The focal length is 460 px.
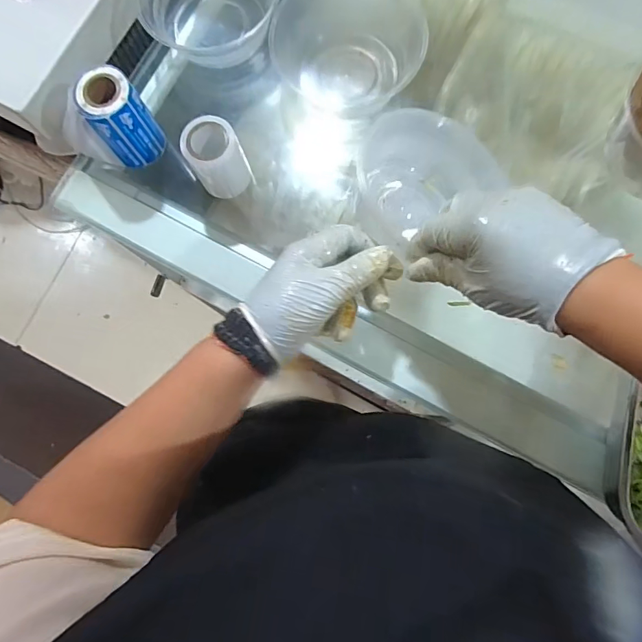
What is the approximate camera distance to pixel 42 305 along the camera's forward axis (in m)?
1.51

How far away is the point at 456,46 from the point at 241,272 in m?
0.42

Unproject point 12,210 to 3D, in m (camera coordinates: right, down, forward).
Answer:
(-1.075, -0.386, 1.625)

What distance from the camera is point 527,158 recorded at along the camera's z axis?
0.59 metres

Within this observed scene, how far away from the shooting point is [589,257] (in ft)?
0.85

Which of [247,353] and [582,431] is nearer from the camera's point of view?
[247,353]

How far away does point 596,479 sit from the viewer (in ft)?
1.27

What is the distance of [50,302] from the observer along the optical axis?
1519mm

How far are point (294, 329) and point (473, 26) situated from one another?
50.4 cm

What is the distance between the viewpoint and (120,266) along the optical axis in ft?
4.85

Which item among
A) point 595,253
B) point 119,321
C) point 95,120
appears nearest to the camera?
point 595,253

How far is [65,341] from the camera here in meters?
1.53

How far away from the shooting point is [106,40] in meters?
0.49

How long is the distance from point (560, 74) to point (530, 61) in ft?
0.14

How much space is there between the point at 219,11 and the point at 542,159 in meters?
0.42

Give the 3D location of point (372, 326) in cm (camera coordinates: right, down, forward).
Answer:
(4.8, 0.5, 42.5)

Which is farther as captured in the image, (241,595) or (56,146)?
(56,146)

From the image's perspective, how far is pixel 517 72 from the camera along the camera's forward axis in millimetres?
586

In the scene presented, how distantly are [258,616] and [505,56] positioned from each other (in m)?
0.66

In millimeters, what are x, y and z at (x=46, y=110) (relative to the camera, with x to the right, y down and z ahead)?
(-275, -211, 468)

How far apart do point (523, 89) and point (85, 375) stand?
1.44 metres

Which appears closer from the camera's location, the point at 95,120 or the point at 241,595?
the point at 241,595

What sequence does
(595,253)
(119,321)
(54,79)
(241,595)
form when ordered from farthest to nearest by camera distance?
(119,321) > (54,79) > (595,253) > (241,595)
